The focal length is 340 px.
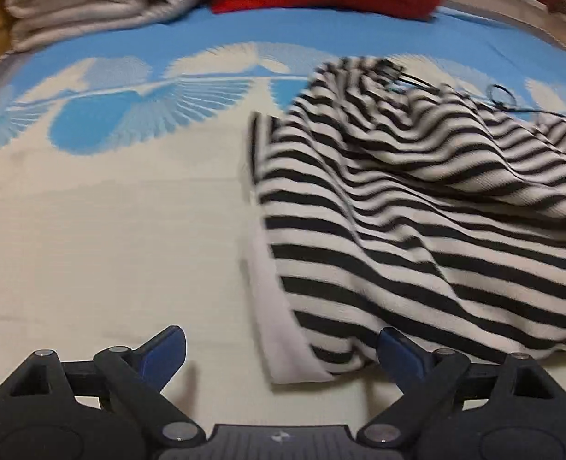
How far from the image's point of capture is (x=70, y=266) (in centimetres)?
22.5

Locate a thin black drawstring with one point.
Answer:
(504, 96)

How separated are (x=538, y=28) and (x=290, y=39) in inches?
54.10

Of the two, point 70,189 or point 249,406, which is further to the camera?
point 70,189

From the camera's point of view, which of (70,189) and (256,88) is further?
(256,88)

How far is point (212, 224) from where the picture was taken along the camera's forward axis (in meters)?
0.252

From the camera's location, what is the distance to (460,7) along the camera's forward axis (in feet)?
3.053

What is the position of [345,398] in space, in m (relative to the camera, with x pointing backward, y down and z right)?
(-0.167, 0.091, 0.034)

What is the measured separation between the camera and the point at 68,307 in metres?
0.203

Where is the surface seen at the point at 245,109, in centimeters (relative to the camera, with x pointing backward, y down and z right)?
(-36.2, -13.3, -4.1)

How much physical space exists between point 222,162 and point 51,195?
6.79 inches

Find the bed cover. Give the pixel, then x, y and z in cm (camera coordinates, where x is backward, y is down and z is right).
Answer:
(108, 226), at (-25.1, -0.4, -14.0)

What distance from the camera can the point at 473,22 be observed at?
79.8 cm

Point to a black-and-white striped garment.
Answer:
[453,226]

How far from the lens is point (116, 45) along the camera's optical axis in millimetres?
566

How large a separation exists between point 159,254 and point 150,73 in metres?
0.351

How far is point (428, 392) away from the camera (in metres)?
0.071

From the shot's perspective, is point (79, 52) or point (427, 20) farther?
point (427, 20)

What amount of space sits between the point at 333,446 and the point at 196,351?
15.0 centimetres

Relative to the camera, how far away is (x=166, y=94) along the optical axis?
39.6 centimetres
